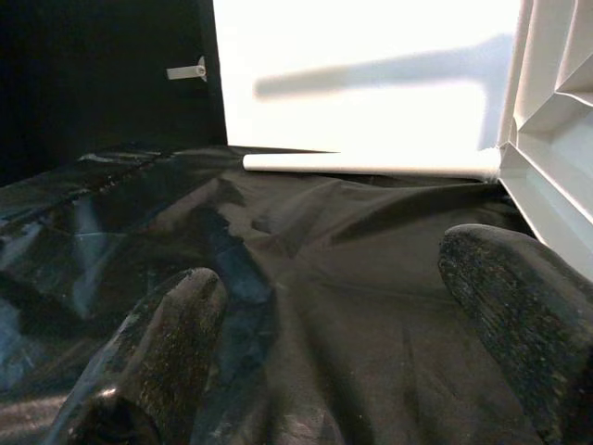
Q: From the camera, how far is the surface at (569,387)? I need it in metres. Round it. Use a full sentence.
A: The surface at (569,387) sits 0.06 m from the camera.
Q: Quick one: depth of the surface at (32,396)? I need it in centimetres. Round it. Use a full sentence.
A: From where the picture was taken, the surface at (32,396) is about 23 cm away.
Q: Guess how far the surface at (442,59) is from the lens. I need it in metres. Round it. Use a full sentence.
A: From where the picture was taken, the surface at (442,59) is about 0.59 m away.
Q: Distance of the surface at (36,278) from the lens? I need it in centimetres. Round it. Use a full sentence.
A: The surface at (36,278) lies at roughly 34 cm from the camera.
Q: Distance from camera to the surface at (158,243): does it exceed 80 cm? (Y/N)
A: N
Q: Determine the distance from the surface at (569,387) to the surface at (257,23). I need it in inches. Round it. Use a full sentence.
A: The surface at (569,387) and the surface at (257,23) are 28 in apart.
